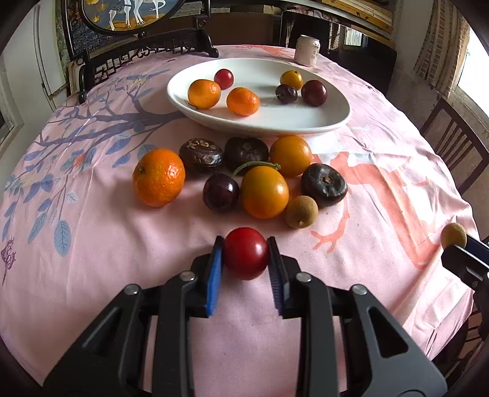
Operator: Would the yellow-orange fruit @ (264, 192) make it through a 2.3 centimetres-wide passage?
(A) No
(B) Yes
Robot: (A) No
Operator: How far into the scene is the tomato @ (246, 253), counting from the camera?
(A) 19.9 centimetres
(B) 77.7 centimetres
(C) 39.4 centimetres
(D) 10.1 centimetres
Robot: (D) 10.1 centimetres
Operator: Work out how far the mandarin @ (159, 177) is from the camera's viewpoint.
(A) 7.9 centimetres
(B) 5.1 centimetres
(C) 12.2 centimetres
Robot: (C) 12.2 centimetres
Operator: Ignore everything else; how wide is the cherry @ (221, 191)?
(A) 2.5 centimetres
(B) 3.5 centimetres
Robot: (A) 2.5 centimetres
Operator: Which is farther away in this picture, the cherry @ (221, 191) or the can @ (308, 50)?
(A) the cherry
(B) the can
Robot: (B) the can
